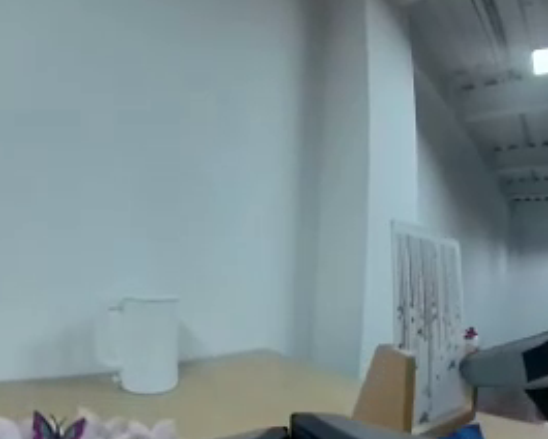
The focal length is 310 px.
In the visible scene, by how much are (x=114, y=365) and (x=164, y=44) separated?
93.4 centimetres

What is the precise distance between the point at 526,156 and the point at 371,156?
414.3 centimetres

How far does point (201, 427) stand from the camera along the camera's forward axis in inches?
19.59

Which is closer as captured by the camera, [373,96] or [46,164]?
[46,164]

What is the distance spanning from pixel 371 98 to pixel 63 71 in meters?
1.132

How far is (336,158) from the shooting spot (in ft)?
4.479

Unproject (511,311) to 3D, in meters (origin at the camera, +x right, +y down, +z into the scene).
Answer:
(3.779, 1.356, 4.069)

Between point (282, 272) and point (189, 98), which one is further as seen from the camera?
point (282, 272)

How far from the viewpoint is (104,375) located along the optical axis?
69.5cm

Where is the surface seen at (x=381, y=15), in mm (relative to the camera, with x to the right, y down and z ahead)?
(547, -1078, 1471)

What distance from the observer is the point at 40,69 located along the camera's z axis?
67.2 centimetres

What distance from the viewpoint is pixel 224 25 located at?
42.68 inches

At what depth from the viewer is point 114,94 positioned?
81.1cm

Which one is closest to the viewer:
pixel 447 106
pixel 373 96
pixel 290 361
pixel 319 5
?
pixel 290 361

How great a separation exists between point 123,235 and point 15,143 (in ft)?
1.173

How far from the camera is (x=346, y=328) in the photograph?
47.10 inches

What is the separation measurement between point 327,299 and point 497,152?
437.8 centimetres

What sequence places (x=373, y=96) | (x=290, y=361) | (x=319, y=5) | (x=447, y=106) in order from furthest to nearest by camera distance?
(x=447, y=106)
(x=319, y=5)
(x=373, y=96)
(x=290, y=361)

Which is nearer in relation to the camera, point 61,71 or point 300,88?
point 61,71

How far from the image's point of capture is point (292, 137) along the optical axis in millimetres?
1297

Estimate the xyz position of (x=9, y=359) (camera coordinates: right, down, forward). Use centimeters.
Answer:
(-63.8, 31.1, 56.8)

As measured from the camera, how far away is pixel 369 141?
126.3 centimetres

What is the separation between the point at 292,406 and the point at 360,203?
85.4 centimetres
